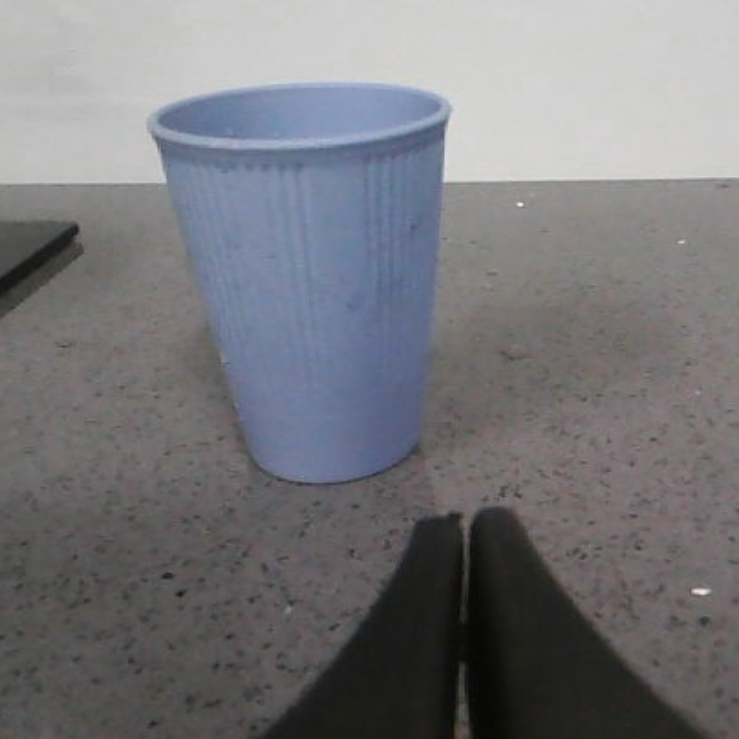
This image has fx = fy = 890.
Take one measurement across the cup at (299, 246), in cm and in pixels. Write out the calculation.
Real span ≈ 12.5 cm
Opposite edges: (299, 85), (299, 481)
Apparent span = 481 - 85 = 396 px
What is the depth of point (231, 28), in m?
0.542
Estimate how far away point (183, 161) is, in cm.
22.5
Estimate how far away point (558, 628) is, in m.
0.084
